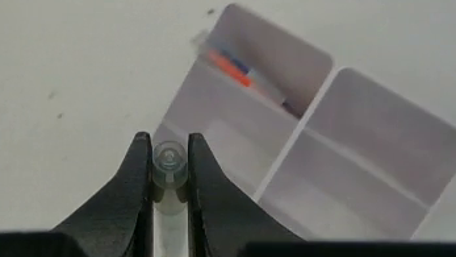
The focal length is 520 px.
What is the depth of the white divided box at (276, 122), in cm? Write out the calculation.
True span ≈ 18.8 cm
Endpoints: (189, 72), (427, 210)
Apparent span = sqrt((427 - 189)^2 + (210 - 72)^2) = 275 px
Depth = focal length * true span / apparent span = 520 * 18.8 / 275 = 35.5 cm
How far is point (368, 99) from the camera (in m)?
0.348
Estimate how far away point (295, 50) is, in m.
0.376
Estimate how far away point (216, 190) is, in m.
0.101
